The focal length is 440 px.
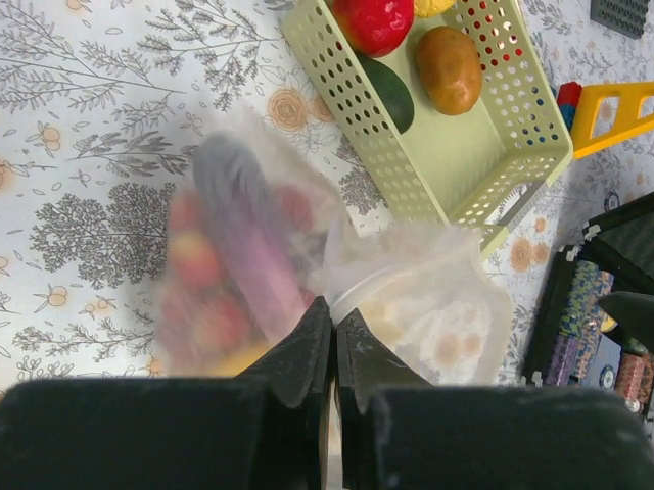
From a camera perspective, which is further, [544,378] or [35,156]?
[544,378]

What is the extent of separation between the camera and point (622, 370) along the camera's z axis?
661 millimetres

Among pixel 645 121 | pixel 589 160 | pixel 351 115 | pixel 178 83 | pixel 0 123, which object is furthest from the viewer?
pixel 589 160

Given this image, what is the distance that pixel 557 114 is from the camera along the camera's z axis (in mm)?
469

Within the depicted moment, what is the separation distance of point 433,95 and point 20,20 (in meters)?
0.358

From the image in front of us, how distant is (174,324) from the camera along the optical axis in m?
0.359

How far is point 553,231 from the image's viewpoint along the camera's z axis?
0.610 meters

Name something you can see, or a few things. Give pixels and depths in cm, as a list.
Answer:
- chips (577,306): 56.8 cm

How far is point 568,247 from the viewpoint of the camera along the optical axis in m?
0.590

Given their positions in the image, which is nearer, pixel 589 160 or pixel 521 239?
pixel 521 239

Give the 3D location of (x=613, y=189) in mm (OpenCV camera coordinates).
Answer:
(457, -89, 681)

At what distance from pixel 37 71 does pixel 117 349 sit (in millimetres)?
213

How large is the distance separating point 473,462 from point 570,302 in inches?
25.04

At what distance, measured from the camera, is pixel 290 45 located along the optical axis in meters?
0.406

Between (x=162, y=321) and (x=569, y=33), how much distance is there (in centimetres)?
65.2

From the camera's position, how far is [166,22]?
0.357 meters

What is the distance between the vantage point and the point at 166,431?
0.032 m

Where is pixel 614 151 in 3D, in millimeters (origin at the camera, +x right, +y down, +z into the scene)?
(457, -148, 678)
